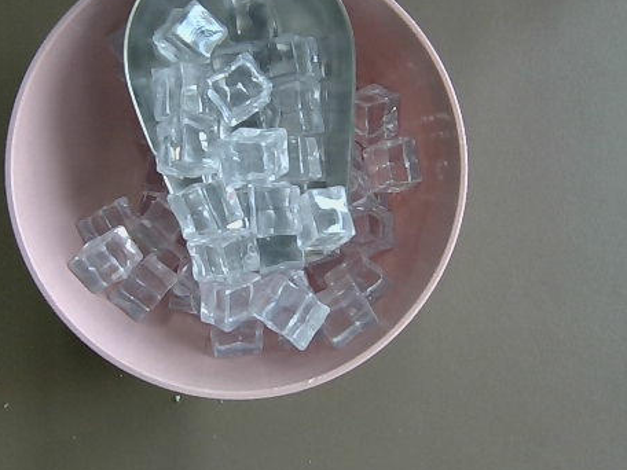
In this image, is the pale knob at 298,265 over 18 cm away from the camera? not in frame
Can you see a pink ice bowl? yep
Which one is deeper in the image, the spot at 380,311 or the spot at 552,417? the spot at 552,417
